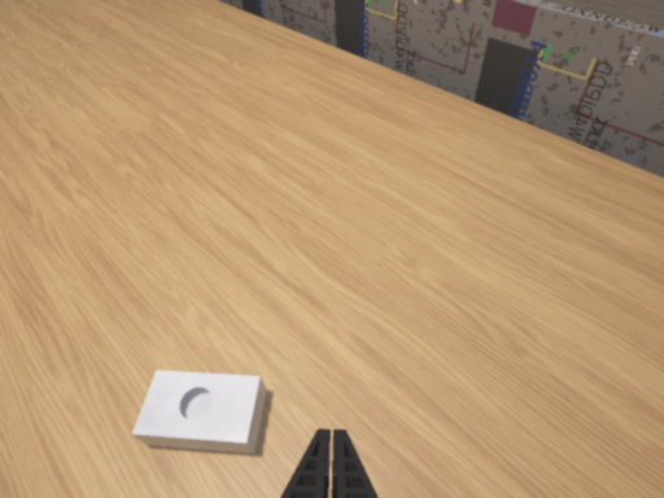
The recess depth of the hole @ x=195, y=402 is 1 centimeter.
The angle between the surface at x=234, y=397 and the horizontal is 0°.
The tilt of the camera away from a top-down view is 41°.
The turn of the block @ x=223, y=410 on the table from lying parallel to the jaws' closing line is 3°.
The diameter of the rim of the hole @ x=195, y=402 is 2 centimeters.
